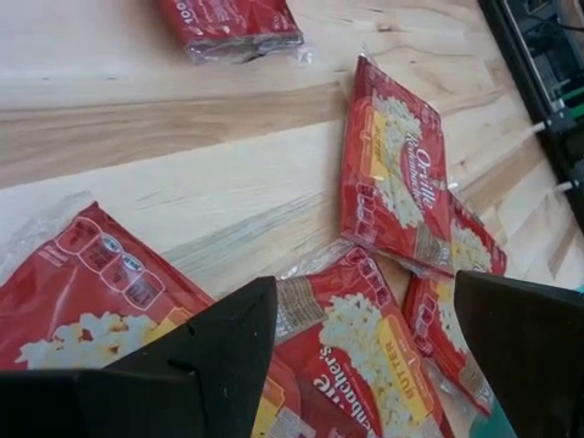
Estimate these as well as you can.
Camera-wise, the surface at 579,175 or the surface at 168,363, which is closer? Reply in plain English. Between the surface at 579,175 and the surface at 168,363, the one more in the foreground is the surface at 168,363.
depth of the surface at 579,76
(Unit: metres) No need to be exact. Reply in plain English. From the viewpoint of this photo, the surface at 579,76 is 1.59m away.
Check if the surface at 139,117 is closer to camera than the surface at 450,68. yes
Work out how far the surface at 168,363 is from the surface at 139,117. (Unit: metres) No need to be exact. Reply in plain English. The real-world distance between the surface at 168,363 and the surface at 139,117 is approximately 0.16m.
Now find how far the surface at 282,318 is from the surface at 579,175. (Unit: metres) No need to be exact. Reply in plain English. The 3D distance between the surface at 579,175 and the surface at 282,318 comes to 0.64m.
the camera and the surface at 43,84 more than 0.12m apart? yes
